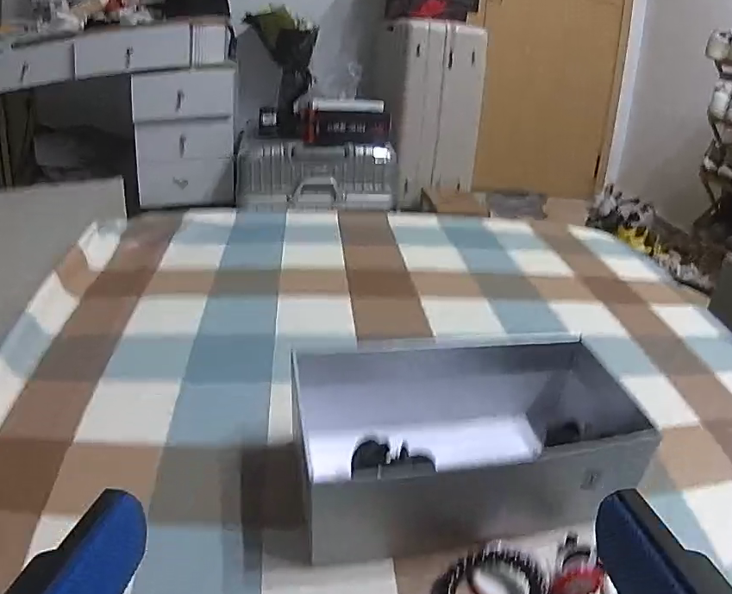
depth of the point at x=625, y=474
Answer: 242 millimetres
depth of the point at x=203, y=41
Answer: 1506 millimetres
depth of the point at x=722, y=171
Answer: 1436 millimetres
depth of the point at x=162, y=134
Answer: 1603 millimetres
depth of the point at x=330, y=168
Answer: 1515 millimetres
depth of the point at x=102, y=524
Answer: 84 millimetres
